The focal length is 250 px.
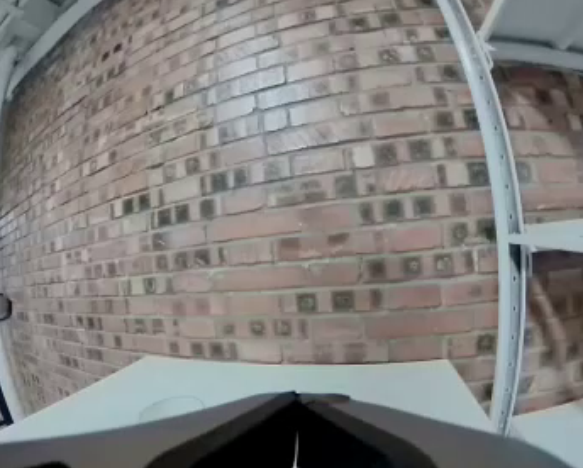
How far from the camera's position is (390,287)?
0.505m

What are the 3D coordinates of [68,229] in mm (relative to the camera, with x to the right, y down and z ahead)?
(-853, -39, 806)

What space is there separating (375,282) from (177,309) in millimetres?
518

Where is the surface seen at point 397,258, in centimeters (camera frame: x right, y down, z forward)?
(22.0, 4.8, 50.5)

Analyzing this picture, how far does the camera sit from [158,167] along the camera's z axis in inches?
26.90

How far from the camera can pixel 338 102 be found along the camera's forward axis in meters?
0.555

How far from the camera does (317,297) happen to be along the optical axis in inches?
21.43

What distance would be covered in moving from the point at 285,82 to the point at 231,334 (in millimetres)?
639

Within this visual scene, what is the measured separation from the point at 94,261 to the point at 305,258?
0.738m

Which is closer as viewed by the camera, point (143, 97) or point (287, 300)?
point (287, 300)

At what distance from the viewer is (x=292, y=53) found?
592mm

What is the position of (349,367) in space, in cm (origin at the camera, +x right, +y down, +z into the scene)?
(12.8, 28.7, 49.9)

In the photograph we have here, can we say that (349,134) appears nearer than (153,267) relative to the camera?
Yes

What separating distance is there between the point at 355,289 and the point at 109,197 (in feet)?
2.618

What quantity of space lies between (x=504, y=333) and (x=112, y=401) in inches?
31.81

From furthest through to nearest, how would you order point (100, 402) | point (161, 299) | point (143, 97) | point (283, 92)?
point (143, 97) → point (161, 299) → point (283, 92) → point (100, 402)

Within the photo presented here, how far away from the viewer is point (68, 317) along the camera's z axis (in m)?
0.800

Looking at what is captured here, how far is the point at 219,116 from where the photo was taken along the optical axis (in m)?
0.636

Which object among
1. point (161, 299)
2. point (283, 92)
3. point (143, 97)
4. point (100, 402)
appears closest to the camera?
point (100, 402)

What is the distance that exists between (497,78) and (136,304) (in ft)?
3.651

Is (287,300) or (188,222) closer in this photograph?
(287,300)

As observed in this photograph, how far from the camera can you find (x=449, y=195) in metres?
0.482

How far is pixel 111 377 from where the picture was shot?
0.504 meters
